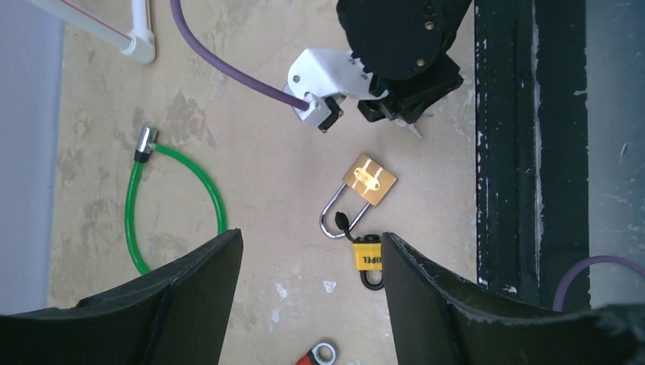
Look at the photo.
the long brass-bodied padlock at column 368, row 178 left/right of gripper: Right
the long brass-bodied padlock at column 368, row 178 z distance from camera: 0.412 metres
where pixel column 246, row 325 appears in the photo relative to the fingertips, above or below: Below
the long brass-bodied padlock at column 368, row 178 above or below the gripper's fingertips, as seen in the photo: Above
